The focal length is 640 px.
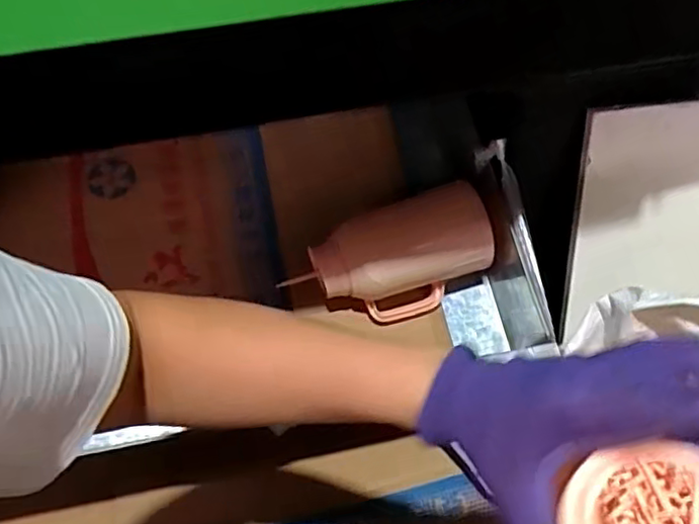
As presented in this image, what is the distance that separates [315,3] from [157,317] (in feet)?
0.812

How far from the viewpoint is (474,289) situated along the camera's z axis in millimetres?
991

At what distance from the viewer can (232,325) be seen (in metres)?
0.415

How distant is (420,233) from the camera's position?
35.69 inches

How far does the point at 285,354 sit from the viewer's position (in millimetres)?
405

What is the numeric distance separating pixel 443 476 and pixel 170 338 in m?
0.637

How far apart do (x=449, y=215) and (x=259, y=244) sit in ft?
1.030

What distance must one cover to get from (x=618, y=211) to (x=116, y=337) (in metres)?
0.745

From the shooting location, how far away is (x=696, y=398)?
0.863 ft

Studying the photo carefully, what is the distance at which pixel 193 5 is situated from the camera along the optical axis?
16.93 inches

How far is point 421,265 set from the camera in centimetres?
90.4

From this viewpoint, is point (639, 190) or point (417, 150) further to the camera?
point (417, 150)

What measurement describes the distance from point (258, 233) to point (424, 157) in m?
0.455

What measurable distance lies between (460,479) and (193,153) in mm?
654

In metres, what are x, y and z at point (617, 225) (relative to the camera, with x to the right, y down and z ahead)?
(0.379, -0.052, 0.912)

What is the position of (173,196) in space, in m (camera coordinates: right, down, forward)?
(-0.281, -0.104, 1.024)

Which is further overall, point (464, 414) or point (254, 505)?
point (254, 505)

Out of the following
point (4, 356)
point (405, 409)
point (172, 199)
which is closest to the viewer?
point (4, 356)

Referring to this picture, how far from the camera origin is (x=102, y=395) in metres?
0.357

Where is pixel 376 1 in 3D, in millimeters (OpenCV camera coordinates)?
(20, -193, 476)

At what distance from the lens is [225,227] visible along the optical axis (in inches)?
40.88

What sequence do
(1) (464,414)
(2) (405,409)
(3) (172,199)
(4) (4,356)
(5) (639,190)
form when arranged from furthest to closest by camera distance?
(3) (172,199) > (5) (639,190) > (2) (405,409) > (1) (464,414) > (4) (4,356)

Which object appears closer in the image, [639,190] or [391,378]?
[391,378]
